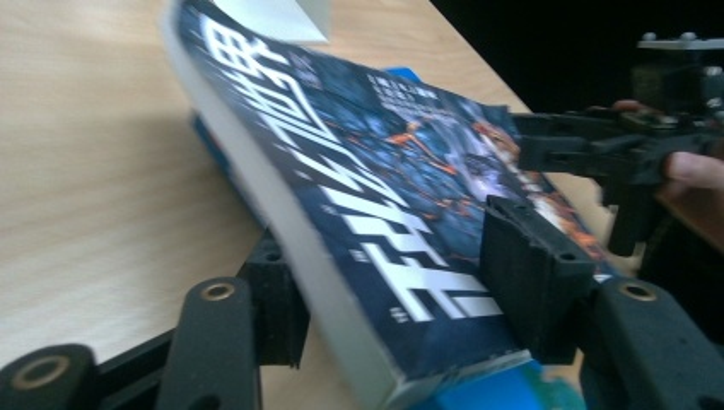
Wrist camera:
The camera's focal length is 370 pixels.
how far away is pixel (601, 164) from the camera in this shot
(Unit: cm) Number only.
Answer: 23.2
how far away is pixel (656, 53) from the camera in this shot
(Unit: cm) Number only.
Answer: 25.5
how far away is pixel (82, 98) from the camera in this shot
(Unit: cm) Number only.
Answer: 17.7
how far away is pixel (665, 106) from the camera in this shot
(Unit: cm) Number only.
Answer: 25.2
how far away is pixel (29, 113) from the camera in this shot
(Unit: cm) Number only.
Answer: 16.0
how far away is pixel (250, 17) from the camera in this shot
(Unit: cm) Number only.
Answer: 27.9
